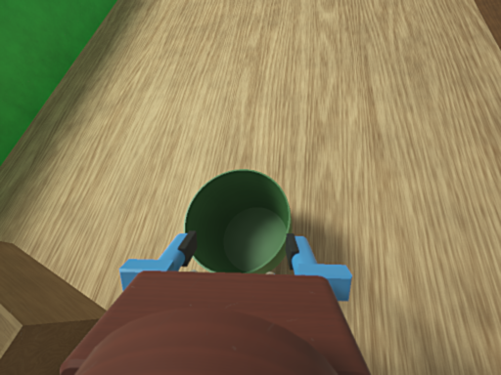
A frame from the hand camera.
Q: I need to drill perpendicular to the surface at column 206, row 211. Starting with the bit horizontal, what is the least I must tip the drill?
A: 5 deg
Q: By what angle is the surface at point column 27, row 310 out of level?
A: 90 deg
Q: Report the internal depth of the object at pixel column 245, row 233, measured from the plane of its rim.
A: 7.5 cm
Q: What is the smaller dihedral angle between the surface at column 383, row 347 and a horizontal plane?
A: 0 deg
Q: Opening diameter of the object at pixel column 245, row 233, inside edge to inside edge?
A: 9.3 cm
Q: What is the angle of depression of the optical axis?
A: 60 deg
